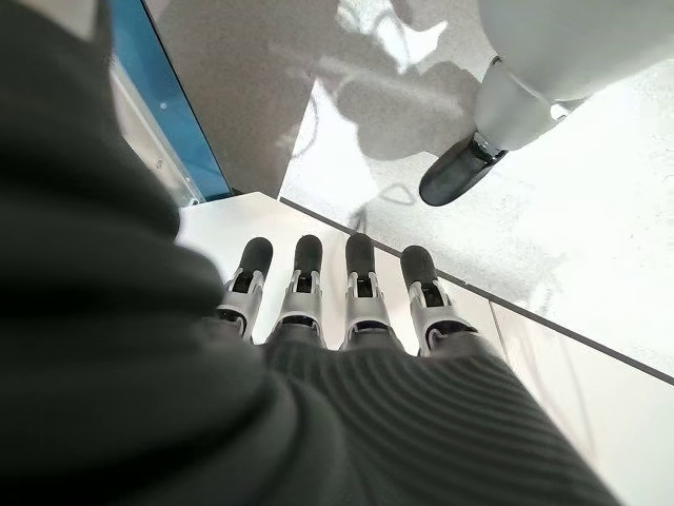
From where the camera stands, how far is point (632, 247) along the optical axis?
461mm

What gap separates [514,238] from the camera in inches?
20.05

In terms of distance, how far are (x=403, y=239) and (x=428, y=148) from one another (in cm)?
15.6

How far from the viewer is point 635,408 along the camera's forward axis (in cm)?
35.7

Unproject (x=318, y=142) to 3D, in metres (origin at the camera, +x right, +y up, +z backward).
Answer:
(0.006, 0.163, -0.591)

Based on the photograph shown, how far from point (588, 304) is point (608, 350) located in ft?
0.257

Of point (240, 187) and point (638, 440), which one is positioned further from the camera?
point (240, 187)

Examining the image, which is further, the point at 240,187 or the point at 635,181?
the point at 240,187

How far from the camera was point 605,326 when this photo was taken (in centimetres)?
49.1

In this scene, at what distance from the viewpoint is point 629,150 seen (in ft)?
1.428

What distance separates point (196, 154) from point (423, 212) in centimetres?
36.1

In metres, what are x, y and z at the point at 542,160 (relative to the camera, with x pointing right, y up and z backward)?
(0.318, 0.102, -0.474)

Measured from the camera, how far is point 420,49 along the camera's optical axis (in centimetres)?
48.8

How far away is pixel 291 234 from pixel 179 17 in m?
0.465

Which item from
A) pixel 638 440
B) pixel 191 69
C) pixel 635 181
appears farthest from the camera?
pixel 191 69

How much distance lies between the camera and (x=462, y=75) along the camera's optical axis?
477 mm

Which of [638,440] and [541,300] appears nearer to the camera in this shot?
[638,440]

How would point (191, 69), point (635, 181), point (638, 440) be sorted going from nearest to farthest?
point (638, 440) < point (635, 181) < point (191, 69)

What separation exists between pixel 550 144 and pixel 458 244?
7.14 inches

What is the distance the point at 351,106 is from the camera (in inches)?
21.75

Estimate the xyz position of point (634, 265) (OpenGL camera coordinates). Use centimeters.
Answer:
(43.3, -4.3, -46.4)

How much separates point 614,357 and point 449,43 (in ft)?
1.599

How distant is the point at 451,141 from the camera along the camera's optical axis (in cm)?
51.3
